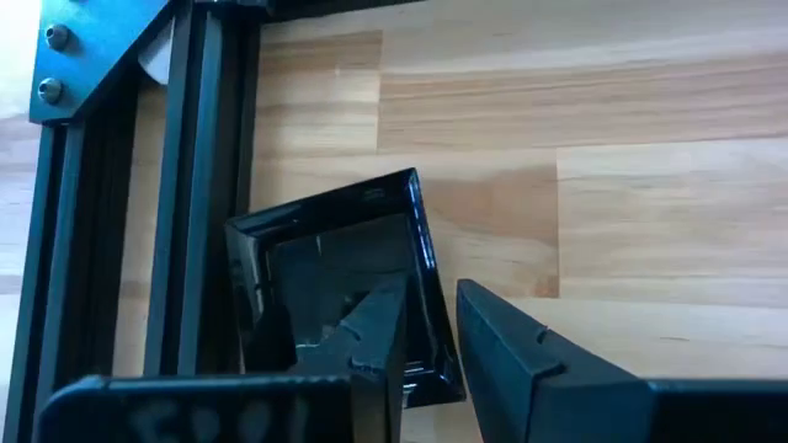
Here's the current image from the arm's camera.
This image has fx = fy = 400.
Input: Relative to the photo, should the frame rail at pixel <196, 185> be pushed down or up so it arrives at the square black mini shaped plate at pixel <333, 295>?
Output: Down.
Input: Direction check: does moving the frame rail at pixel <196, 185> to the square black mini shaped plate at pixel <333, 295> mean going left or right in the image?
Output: Right.
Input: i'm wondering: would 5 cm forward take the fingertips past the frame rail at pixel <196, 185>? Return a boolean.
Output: True
